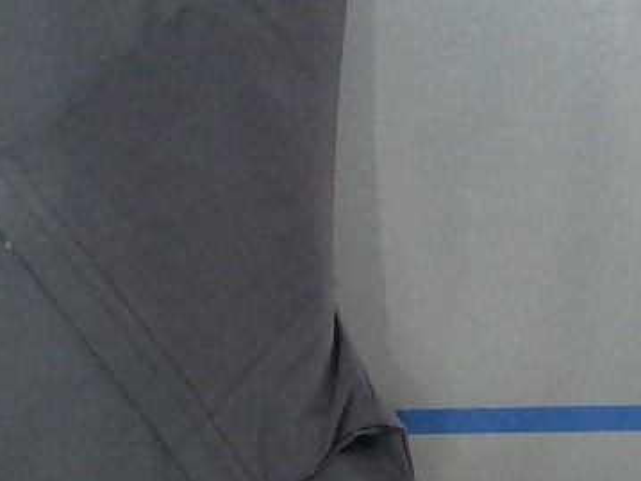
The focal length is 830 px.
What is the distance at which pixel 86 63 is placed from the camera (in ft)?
1.131

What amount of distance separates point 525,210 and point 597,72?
58mm

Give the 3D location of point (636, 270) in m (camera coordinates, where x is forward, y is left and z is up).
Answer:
(0.303, -0.119, -0.011)

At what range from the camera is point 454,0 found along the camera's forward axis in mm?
323

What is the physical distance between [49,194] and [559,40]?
20.9 centimetres

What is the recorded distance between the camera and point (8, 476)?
336mm

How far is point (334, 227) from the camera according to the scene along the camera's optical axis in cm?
32.4

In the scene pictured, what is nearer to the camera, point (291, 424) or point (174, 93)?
point (291, 424)

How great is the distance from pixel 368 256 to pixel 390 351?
38mm

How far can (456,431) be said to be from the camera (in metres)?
0.310

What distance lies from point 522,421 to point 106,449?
0.538 feet

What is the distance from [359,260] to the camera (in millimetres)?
321

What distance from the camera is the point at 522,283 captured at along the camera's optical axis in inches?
12.20

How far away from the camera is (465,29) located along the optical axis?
1.053 ft

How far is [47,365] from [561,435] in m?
0.204

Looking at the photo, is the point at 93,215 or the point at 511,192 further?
the point at 93,215

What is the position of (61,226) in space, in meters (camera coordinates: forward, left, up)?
(0.340, 0.103, 0.005)

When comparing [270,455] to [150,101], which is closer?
[270,455]

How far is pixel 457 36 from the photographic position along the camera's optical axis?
32.1 cm

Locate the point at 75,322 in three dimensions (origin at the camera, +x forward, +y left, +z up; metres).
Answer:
(0.336, 0.097, -0.033)

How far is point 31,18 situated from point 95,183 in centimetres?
7.2
